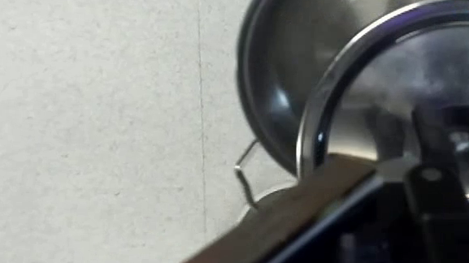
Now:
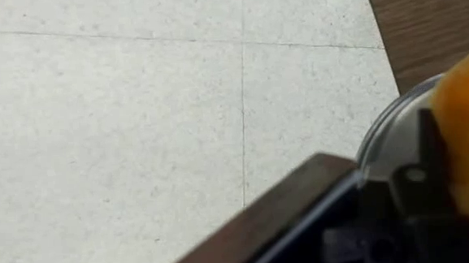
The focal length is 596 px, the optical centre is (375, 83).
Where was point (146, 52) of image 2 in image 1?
[100, 5]
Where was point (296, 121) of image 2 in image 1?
hidden
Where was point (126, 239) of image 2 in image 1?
[86, 195]
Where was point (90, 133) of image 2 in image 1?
[46, 89]
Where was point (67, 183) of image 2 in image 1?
[24, 139]
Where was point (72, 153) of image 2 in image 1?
[28, 109]
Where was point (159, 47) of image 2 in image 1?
[113, 0]
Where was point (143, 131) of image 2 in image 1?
[100, 86]
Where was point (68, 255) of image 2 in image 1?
[28, 212]
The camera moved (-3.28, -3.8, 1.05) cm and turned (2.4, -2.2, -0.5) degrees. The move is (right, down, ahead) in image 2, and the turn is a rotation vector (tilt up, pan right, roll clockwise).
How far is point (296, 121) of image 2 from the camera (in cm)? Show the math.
Same point in image 1: hidden, so can't triangulate
Depth ≈ 98.6 cm
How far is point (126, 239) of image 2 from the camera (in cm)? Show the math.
Same point in image 1: (86, 195)
Lens distortion: small
Corrected for the turn = (86, 195) rotated by (-2.4, 2.2, 0.5) degrees = (110, 216)
Disparity in y = 216 - 239 = -23 px
Pixels from centre = 216 - 83 = 133 px
Depth = (focal length * move down - pixels from centre * move ahead) / disparity = (596 * (-3.8) - 133 * 1.05) / (-23) = (-2264.8 - 139.65) / (-23) = -2404.45 / (-23) = 104.5 cm
